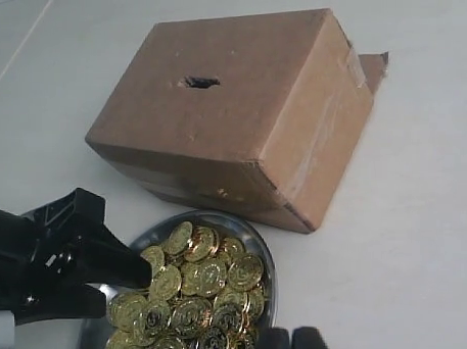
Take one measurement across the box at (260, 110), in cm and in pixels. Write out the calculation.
Physical size ~ 21.6 cm
Endpoints: (135, 55), (353, 151)
Size in pixels = sqrt((353 - 135)**2 + (151 - 55)**2) = 238 px
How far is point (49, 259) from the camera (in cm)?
32.9
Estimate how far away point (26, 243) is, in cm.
32.4
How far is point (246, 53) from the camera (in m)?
0.39
